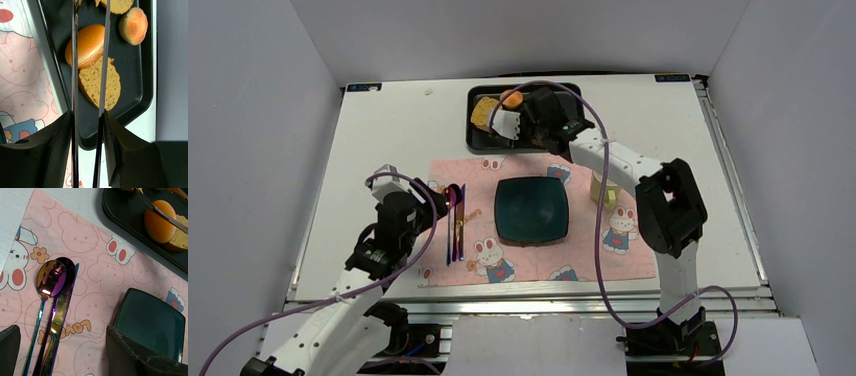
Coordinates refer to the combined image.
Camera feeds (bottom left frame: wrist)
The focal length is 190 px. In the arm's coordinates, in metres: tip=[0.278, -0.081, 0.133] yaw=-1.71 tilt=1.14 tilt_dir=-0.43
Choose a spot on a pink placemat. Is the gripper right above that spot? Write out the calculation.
Pink placemat: pixel (88, 311)
Where the gripper would land: (17, 334)
Offset right in the picture ≈ 0.108 m
Offset up in the picture ≈ 0.038 m
Picture right, in the arm's axes = (cos(yaw), sin(yaw)) = (cos(-1.71), sin(-1.71)) = (-0.139, -0.990)
Picture up, in the arm's axes = (-sin(yaw), cos(yaw)) = (0.990, -0.139)
Move = offset right × picture right + offset up × picture up = 0.108 × (-0.139, -0.990) + 0.038 × (0.990, -0.139) = (0.023, -0.112) m
Target = tip + move = (0.278, -0.081) + (0.023, -0.112) = (0.301, -0.193) m
Distance to move = √(0.023² + (-0.112)²) = 0.114 m
Lined up (within 0.02 m)? 0.114 ≥ 0.02, so no
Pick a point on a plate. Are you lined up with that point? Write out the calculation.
Plate: pixel (132, 316)
Where the gripper would land: (17, 334)
Offset right in the picture ≈ 0.188 m
Offset up in the picture ≈ 0.034 m
Picture right, in the arm's axes = (cos(yaw), sin(yaw)) = (cos(-1.71), sin(-1.71)) = (-0.139, -0.990)
Picture up, in the arm's axes = (-sin(yaw), cos(yaw)) = (0.990, -0.139)
Move = offset right × picture right + offset up × picture up = 0.188 × (-0.139, -0.990) + 0.034 × (0.990, -0.139) = (0.008, -0.191) m
Target = tip + move = (0.278, -0.081) + (0.008, -0.191) = (0.286, -0.272) m
Distance to move = √(0.008² + (-0.191)²) = 0.191 m
Lined up (within 0.02 m)? 0.191 ≥ 0.02, so no
